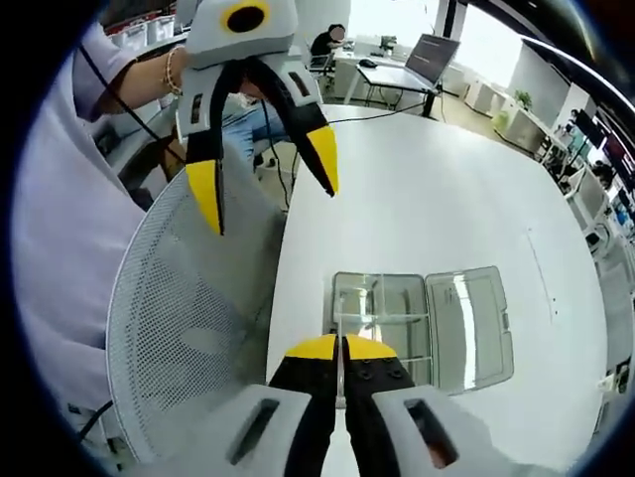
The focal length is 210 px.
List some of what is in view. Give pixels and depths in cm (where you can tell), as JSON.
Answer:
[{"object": "thin clear divider", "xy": [336, 323]}, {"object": "white table", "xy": [446, 199], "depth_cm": 39.9}, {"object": "clear plastic box", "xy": [418, 323]}]

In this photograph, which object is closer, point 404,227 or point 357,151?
point 404,227

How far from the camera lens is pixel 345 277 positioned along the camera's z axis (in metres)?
0.25

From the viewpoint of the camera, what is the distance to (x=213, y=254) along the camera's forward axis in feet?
0.78

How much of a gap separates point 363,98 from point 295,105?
2.52 metres

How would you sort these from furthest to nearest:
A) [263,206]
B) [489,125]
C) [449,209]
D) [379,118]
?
[489,125], [379,118], [449,209], [263,206]

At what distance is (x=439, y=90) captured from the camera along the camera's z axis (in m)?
0.61

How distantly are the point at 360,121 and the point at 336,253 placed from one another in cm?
45.1

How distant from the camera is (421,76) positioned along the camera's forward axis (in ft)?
1.97

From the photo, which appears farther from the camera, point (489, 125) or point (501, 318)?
point (489, 125)

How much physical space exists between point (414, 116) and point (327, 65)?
3.08m

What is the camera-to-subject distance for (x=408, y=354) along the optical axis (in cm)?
20.6

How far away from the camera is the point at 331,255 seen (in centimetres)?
31.4

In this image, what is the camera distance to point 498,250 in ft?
1.11

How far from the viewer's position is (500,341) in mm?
183

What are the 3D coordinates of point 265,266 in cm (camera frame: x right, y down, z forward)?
(-10.8, 4.0, 31.8)

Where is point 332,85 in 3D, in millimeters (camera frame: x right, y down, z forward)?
(-14, -2452, 2640)

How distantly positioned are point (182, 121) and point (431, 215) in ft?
1.31
